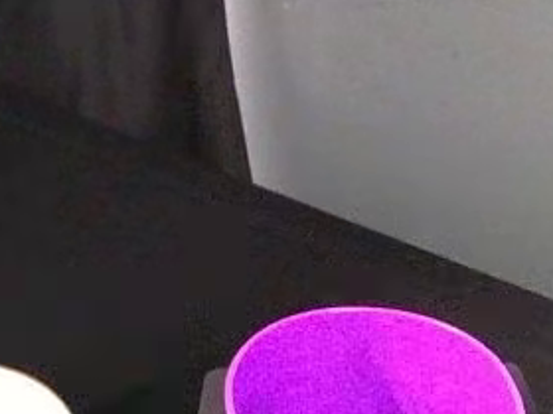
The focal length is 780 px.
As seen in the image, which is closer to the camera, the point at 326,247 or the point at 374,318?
the point at 374,318

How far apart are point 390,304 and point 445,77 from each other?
421 mm

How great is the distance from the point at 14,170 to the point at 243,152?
0.339 metres

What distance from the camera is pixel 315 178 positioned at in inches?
39.78

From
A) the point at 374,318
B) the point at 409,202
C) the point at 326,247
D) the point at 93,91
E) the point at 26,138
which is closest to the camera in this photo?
the point at 374,318

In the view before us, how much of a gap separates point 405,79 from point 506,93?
0.410ft

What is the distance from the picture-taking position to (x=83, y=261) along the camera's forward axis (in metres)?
0.515

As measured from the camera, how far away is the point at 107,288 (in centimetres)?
48.3

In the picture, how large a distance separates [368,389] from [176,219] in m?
0.404

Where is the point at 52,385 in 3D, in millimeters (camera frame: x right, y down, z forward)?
(-113, 89, 411)

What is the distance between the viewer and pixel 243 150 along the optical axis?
37.20 inches

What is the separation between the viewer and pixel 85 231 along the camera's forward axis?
21.67 inches

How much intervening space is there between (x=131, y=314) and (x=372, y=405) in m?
0.313

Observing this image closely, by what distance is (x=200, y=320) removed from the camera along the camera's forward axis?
1.462 feet

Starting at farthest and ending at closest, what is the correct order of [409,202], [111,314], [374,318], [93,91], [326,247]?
[93,91]
[409,202]
[326,247]
[111,314]
[374,318]

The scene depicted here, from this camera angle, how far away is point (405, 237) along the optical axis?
3.031 feet

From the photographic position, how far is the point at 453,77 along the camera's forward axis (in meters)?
0.795

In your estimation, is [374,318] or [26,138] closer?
[374,318]

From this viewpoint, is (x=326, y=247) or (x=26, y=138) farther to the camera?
(x=26, y=138)

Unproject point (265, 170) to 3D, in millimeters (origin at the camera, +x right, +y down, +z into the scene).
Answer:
(-14, -52, 1077)

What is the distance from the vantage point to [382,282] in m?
0.464

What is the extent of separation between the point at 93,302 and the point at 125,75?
55.9 cm

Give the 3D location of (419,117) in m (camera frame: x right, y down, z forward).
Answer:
(0.158, -0.099, 0.844)
